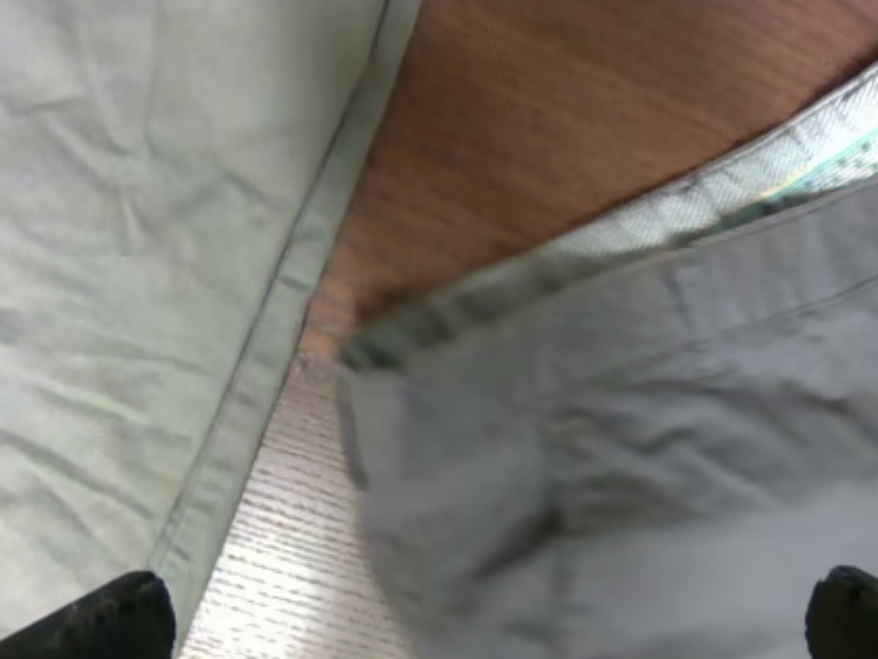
(1) How far in front of the tool tip does the waistband located at (443, 384) sit along the approach axis, ignoring sideways offset?
a. 0.151 m b. 0.075 m c. 0.037 m
Solution: a
(2) whats the distance to the grey shorts located at (689, 418) from the gripper fingers
a. 0.063 m b. 0.037 m c. 0.188 m d. 0.109 m
Solution: c
(3) How far is the fabric located at (78, 136) from my fingertips?
a. 0.416 m b. 0.207 m
Solution: b
(4) Which direction and how far sideways to align the fingertips with the waistband located at (443, 384)?
Solution: 0.019 m to the left
